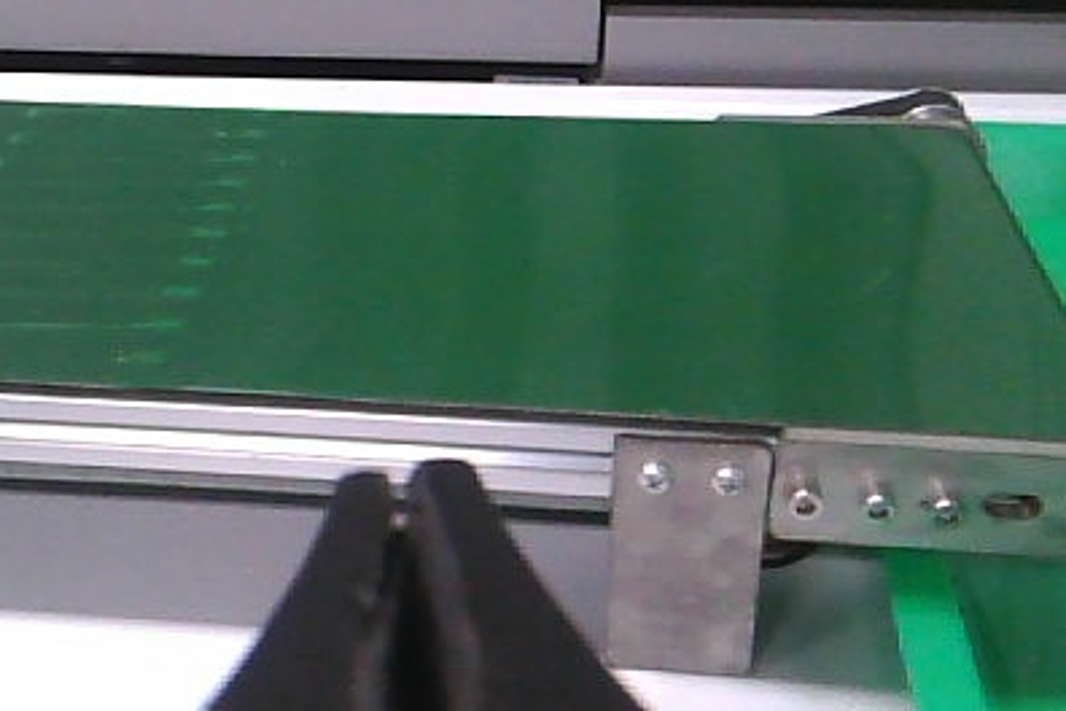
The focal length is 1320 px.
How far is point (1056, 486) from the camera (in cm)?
27.5
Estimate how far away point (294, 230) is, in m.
0.362
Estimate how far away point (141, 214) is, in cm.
37.2
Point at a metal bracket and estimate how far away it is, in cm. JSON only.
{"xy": [687, 494], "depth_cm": 28.9}
